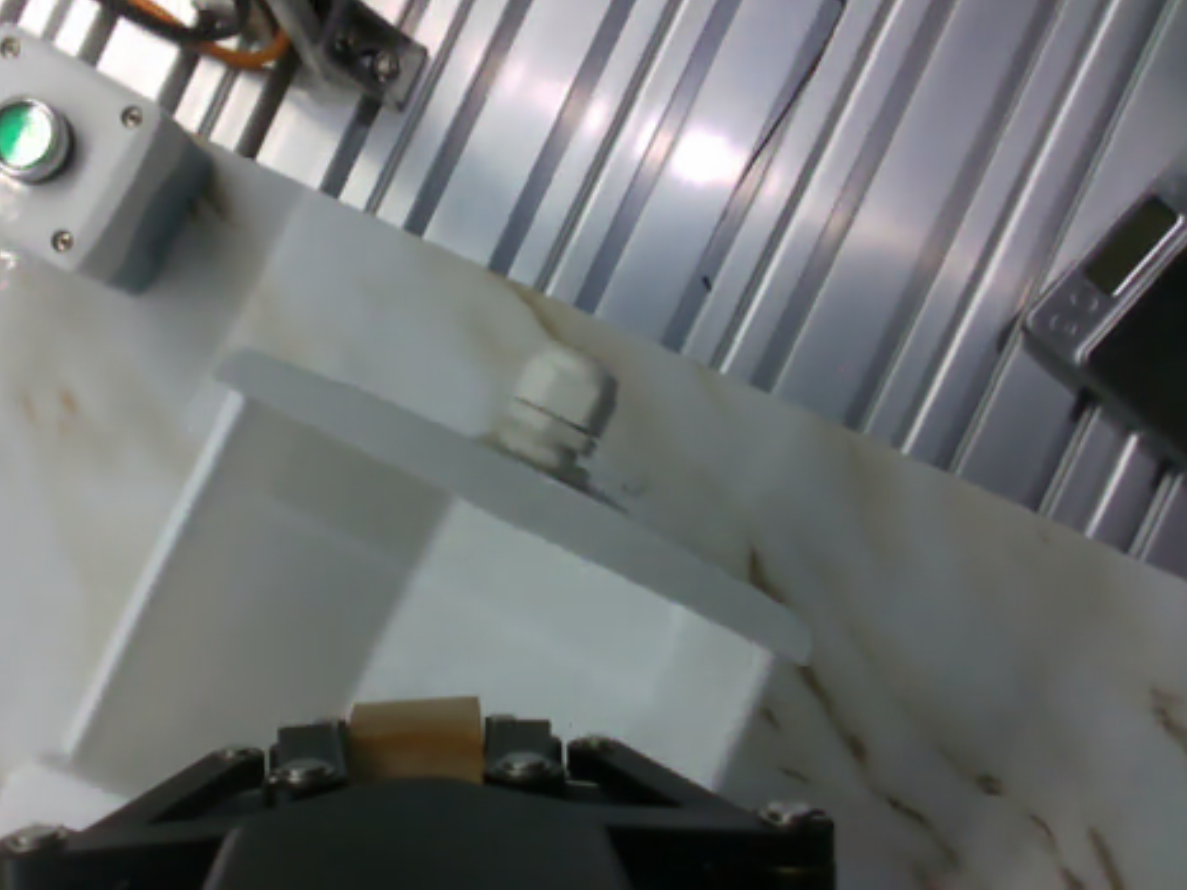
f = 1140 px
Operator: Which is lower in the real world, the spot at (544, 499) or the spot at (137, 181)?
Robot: the spot at (137, 181)
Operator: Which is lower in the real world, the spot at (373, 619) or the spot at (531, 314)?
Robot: the spot at (531, 314)
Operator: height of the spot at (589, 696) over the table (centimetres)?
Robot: approx. 10.6 centimetres
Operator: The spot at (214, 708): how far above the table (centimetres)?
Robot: approx. 10.5 centimetres
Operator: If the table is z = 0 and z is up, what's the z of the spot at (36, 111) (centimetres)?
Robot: approx. 8.1 centimetres
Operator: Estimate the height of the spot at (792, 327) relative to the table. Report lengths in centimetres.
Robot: approx. 0.0 centimetres
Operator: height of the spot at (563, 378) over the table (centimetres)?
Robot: approx. 16.6 centimetres
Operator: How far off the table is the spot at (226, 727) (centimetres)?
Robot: approx. 10.5 centimetres
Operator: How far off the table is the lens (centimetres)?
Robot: approx. 47.8 centimetres
